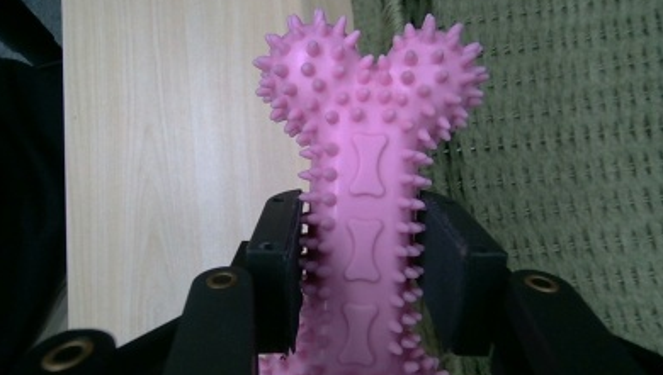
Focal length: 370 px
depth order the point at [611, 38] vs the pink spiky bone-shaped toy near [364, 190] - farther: The point at [611, 38].
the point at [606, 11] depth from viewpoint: 0.286 m.
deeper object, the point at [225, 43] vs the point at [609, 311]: The point at [225, 43].
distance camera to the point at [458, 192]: 0.269 m.
